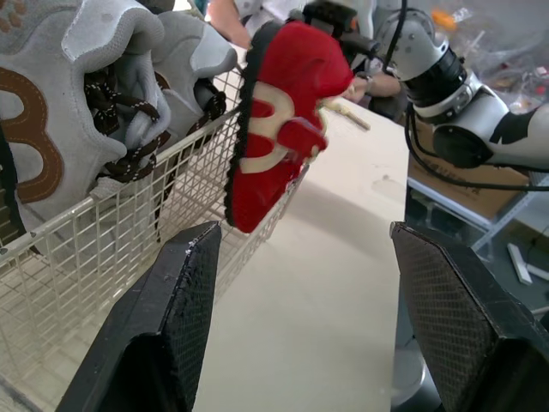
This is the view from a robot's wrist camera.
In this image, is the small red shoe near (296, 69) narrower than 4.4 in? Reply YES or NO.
YES
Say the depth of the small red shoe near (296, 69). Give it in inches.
About 7.5 in from the camera.
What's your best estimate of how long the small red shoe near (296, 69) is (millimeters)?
Approximately 137 mm.
